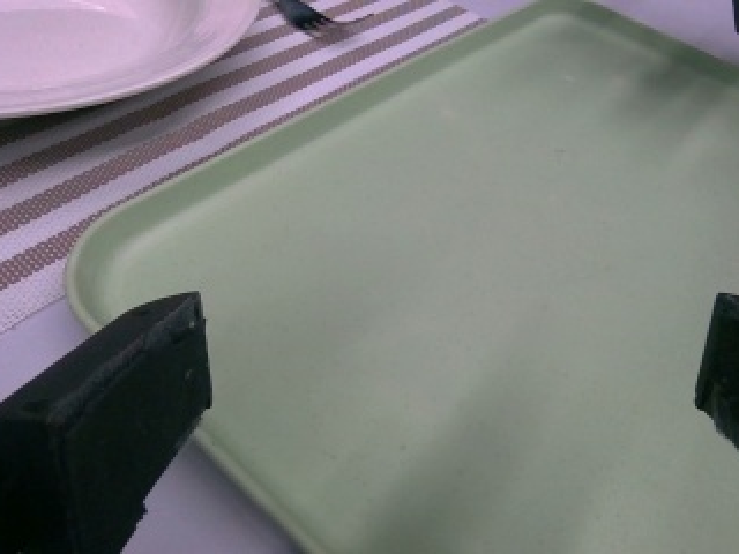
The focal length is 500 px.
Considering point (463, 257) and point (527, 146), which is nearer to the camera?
point (463, 257)

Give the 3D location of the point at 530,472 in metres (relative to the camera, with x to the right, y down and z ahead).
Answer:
(0.049, 0.059, 0.147)

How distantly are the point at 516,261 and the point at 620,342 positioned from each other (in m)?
0.050

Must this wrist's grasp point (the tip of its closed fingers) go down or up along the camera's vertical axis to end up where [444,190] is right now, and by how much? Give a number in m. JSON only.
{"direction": "up", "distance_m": 0.046}

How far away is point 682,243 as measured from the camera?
21.7 centimetres

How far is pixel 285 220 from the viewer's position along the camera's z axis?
201mm

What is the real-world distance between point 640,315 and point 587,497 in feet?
0.262

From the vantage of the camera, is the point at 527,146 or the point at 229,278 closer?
the point at 229,278

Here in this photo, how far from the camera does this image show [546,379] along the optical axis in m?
0.168

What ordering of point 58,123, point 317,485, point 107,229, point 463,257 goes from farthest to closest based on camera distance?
point 58,123 → point 463,257 → point 107,229 → point 317,485

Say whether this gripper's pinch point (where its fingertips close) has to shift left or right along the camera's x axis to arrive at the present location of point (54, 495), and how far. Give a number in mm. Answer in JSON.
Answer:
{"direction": "left", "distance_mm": 54}

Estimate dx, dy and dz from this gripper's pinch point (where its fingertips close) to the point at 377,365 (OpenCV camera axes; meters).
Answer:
(-0.016, 0.022, 0.053)

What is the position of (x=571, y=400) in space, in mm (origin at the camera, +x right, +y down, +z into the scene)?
(68, 42, 164)

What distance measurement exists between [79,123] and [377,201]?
13.4cm

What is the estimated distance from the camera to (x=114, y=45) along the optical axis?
0.254 meters

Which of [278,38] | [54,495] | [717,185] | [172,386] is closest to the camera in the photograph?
[54,495]

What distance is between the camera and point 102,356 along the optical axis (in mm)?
70

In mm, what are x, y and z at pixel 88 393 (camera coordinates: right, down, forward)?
(-34, 14, 63)

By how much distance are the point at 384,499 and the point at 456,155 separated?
159 millimetres

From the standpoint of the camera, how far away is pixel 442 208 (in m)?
0.214

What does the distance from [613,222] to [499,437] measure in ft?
0.404

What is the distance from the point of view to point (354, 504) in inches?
5.44

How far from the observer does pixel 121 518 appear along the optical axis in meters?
0.068

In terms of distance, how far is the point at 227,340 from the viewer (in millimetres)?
166

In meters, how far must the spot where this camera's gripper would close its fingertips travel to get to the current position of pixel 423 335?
0.063

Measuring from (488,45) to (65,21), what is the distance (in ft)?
0.757
